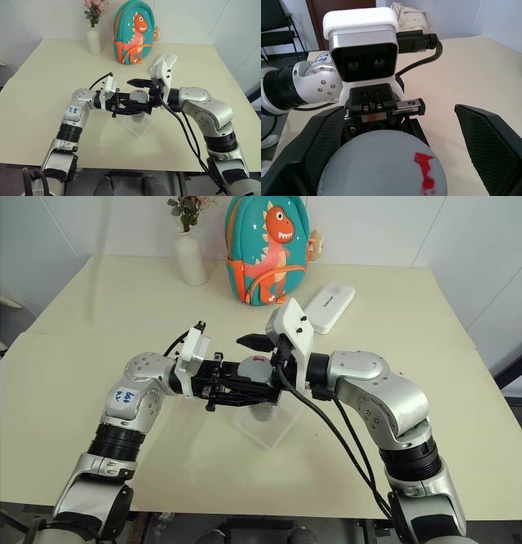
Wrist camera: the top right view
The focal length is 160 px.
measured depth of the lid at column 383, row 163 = 6.3 cm.
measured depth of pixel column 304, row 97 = 20.1 cm.
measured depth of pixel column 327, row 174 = 6.3 cm.
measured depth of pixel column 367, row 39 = 9.3 cm.
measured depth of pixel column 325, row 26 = 9.4 cm.
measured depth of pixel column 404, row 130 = 12.4 cm.
